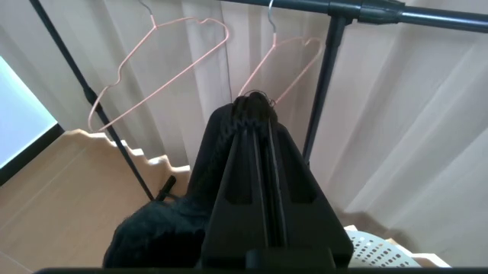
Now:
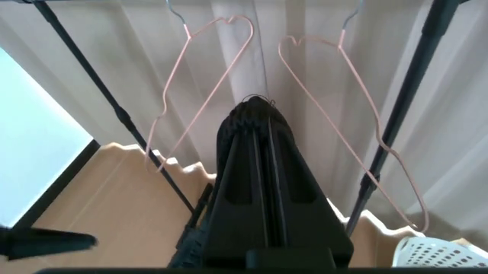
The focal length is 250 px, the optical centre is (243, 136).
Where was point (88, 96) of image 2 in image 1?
[56, 78]
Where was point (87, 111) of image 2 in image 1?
[54, 93]
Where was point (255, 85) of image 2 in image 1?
[219, 81]
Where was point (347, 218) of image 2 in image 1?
hidden
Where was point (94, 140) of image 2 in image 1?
[58, 124]
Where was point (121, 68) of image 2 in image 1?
[94, 54]
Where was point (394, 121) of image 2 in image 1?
[315, 114]
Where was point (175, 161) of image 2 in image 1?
[141, 153]
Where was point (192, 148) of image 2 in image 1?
[158, 139]
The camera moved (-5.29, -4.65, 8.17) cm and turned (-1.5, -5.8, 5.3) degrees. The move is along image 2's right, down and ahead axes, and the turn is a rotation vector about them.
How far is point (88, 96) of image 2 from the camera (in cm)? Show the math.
Same point in image 1: (56, 78)
Lens distortion: small
With the camera's turn undone = (56, 78) rotated by (1.5, 5.8, -5.3) degrees = (88, 91)
Disparity in y = 91 - 96 = -5 px, too small to triangulate
Depth: about 137.2 cm
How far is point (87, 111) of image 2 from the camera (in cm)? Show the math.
Same point in image 1: (54, 93)
Lens distortion: small
With the camera's turn undone = (54, 93) rotated by (1.5, 5.8, -5.3) degrees = (87, 105)
Disparity in y = 105 - 111 = -6 px, too small to triangulate
Depth: about 154.1 cm
